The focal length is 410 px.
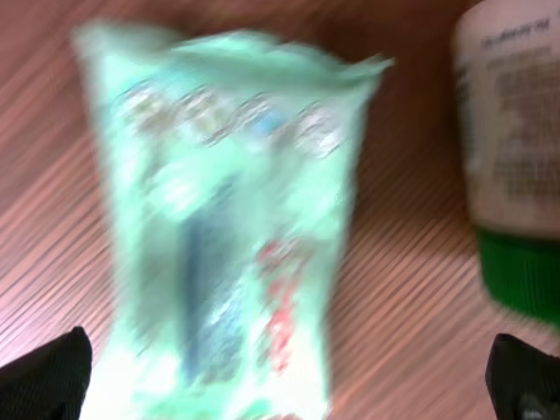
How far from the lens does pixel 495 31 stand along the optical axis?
10.3cm

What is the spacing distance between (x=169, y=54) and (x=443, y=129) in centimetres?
9.5

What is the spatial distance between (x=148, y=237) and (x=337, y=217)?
62mm

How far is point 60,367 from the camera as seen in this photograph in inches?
3.32

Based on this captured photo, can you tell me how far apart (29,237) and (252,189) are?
8.4 cm

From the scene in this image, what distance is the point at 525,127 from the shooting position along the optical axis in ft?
0.32

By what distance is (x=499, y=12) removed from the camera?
102 mm

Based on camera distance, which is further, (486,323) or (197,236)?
(486,323)

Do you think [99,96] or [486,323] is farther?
[486,323]

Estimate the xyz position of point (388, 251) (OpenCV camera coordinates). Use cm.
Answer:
(4.0, 1.5, 15.0)

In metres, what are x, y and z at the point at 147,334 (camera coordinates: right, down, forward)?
(-0.044, 0.041, 0.138)

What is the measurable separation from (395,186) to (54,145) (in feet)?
0.40

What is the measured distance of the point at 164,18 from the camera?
13.8cm

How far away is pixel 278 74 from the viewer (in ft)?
0.41

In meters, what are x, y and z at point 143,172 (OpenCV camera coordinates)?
(-0.042, -0.012, 0.128)

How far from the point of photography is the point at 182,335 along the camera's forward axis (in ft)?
0.45

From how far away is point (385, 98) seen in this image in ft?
0.47

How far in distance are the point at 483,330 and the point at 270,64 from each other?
124 mm

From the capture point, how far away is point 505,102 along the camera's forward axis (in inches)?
4.02

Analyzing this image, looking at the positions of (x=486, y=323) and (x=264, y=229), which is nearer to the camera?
(x=264, y=229)

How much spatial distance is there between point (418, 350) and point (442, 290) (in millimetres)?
25
